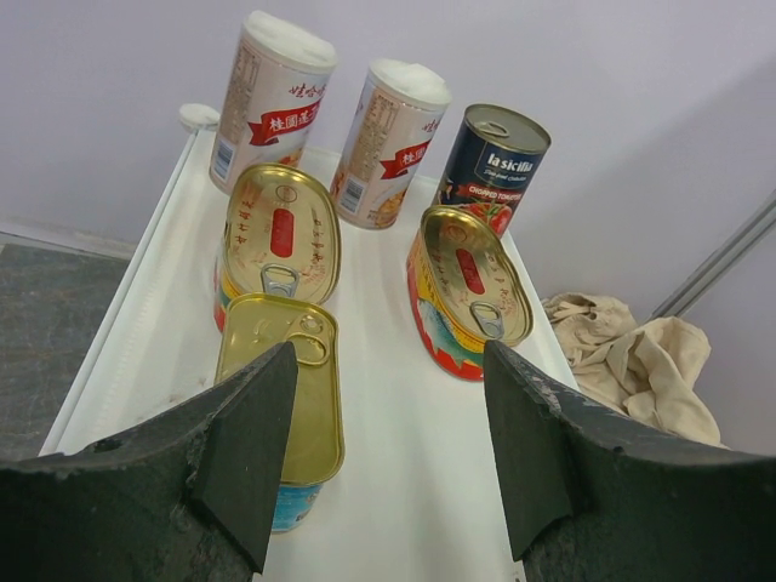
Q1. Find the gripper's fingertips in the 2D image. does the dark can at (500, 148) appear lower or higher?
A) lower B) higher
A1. B) higher

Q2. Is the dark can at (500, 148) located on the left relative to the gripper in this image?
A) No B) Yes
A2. A) No

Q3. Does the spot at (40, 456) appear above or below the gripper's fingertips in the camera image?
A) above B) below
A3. B) below

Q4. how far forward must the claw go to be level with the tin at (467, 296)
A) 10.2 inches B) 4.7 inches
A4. B) 4.7 inches

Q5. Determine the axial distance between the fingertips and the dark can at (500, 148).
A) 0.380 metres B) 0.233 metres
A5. B) 0.233 metres

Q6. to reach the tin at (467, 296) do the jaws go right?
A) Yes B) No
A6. A) Yes

